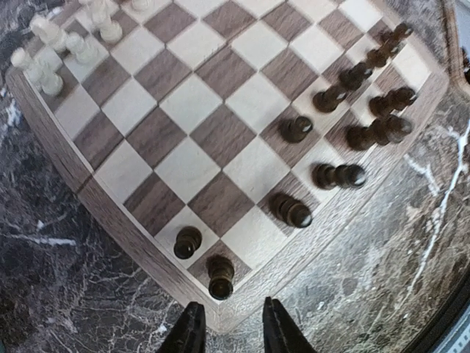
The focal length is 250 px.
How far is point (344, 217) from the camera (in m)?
0.155
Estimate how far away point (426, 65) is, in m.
0.154
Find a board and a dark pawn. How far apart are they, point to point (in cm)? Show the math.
Board: at (160, 132), depth ≈ 15.3 cm
Dark pawn: at (346, 176), depth ≈ 11.0 cm
Gap in the image plane ≈ 10.3 cm
Depth gap = 15.3 - 11.0 = 4.3 cm
Total distance = √(gap in the image plane² + depth gap²) = √(10.3² + 4.3²) = 11.2 cm
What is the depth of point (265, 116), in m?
0.153
